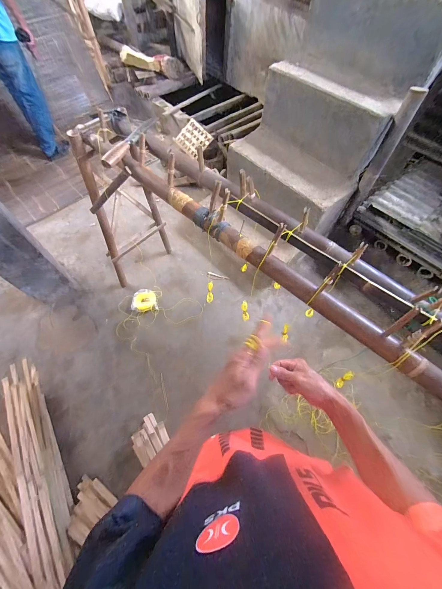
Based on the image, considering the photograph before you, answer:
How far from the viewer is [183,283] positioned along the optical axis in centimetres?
152.2

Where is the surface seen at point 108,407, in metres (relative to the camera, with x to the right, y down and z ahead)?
(-0.557, 0.559, 1.172)

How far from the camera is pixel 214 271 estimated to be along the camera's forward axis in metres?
1.549

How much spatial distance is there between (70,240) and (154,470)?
1.732m

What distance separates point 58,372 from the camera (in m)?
1.233

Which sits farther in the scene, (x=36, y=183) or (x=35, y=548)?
(x=36, y=183)

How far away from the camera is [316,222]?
4.378ft

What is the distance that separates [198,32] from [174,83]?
0.386m

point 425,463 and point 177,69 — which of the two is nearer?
point 425,463

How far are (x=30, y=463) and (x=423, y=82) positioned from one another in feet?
7.688

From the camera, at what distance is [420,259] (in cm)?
129.0

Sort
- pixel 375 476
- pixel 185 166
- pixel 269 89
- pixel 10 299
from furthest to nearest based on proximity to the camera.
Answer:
pixel 10 299 > pixel 269 89 > pixel 185 166 > pixel 375 476

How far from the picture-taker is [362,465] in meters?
0.366

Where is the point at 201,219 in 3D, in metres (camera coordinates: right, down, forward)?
(-0.052, -0.203, 0.639)

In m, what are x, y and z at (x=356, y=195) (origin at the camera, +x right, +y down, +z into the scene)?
(0.766, -0.560, 1.343)

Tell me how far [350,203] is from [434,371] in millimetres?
1205

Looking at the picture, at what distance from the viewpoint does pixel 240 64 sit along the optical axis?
1.985 metres

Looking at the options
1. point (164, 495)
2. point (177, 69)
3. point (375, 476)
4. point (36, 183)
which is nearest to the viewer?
point (164, 495)

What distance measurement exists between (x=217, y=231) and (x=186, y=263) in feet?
3.246

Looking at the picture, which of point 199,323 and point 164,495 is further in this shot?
point 199,323

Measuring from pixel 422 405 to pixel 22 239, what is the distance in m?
2.096

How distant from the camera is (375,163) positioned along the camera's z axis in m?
1.201

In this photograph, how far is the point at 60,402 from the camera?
1164mm
